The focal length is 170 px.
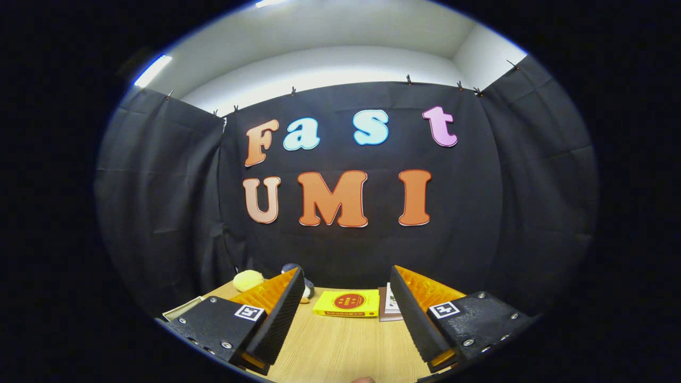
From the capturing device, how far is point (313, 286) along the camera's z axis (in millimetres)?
711

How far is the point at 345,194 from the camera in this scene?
0.864 meters

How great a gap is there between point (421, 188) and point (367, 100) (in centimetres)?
63.0

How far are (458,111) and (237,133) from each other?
151.8cm

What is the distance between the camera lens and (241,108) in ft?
3.562

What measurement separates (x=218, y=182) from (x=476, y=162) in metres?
1.703

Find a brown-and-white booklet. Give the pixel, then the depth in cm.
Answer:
(389, 306), 50.4 cm

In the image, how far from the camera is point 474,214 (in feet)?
2.375

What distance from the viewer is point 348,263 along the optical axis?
864mm

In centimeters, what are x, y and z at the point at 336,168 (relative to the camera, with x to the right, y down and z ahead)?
(-5.0, -17.3, 87.7)

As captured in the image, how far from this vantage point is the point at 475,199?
725 millimetres

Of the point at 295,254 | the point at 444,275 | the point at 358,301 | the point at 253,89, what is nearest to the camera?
the point at 358,301

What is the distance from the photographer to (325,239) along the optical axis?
89.3 centimetres

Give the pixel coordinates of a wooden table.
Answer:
(340, 346)

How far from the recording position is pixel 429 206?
2.568 ft

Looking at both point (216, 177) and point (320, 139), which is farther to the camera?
point (216, 177)

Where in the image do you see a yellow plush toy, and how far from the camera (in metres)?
[248,280], 0.647 metres

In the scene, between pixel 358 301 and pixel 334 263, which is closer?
pixel 358 301

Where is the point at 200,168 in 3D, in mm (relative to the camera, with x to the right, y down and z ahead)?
(-1058, -252, 922)

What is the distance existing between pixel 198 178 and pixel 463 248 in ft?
5.701
